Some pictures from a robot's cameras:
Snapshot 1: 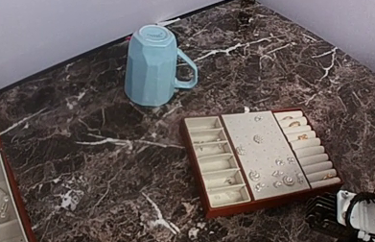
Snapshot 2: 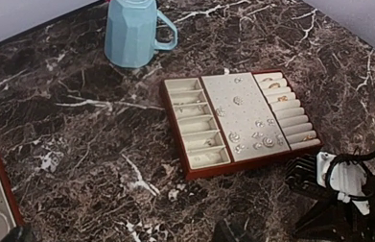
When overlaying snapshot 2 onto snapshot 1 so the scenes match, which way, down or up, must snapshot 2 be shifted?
down

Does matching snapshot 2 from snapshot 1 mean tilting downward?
yes

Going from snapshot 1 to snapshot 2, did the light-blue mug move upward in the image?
yes

